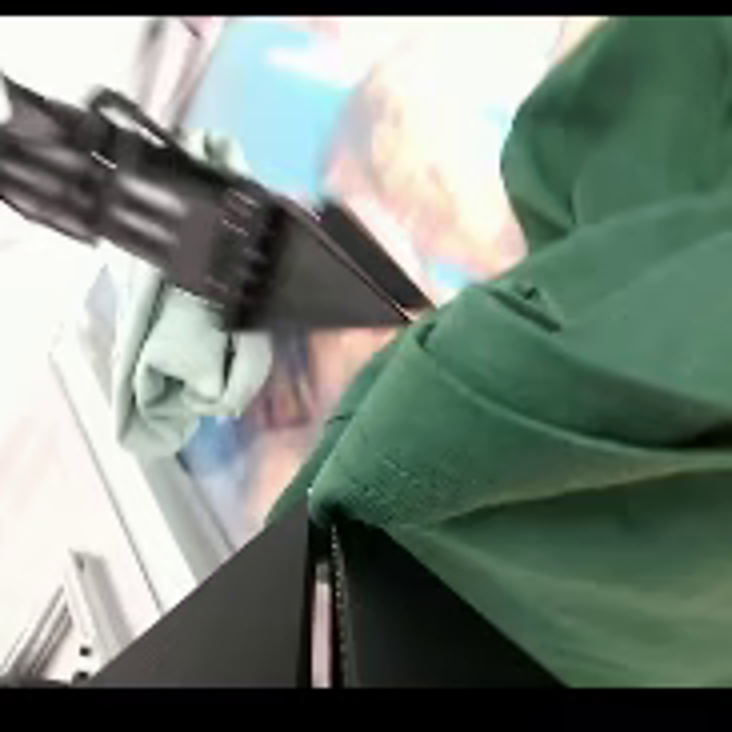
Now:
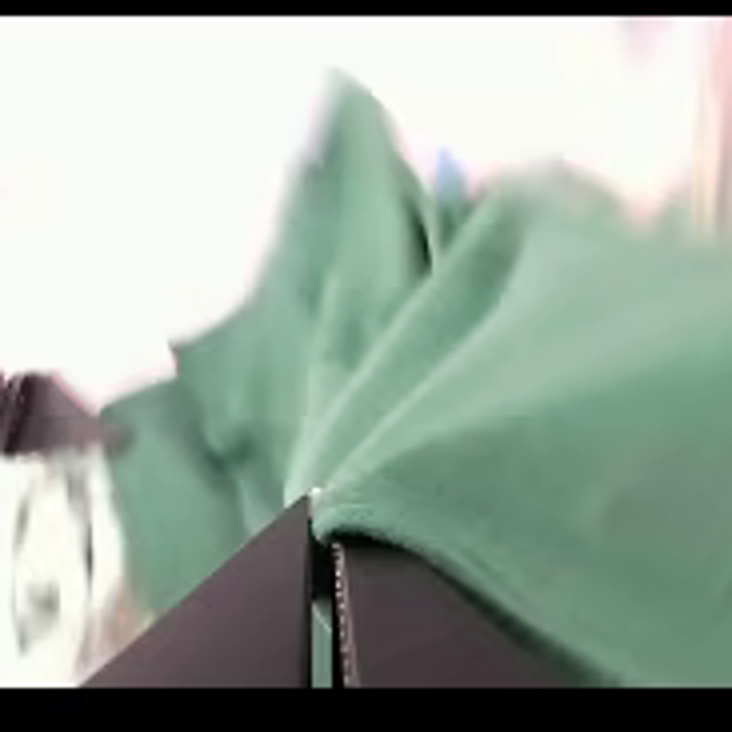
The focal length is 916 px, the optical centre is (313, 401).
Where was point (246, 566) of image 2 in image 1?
on the gripper
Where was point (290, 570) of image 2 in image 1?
on the gripper
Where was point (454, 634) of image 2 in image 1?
on the gripper
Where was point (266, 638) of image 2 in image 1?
on the gripper
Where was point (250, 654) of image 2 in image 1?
on the gripper
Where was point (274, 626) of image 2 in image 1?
on the gripper
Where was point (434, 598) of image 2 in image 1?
on the gripper
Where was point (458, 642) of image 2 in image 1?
on the gripper
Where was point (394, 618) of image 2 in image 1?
on the gripper
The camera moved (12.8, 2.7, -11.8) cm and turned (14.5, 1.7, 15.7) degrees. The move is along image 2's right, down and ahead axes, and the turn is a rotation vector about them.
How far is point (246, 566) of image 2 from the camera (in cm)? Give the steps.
Match in image 1: it moves with the camera, so can't triangulate
Depth ~ 15.9 cm
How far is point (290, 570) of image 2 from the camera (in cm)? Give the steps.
Match in image 1: it moves with the camera, so can't triangulate
Depth ~ 15.8 cm
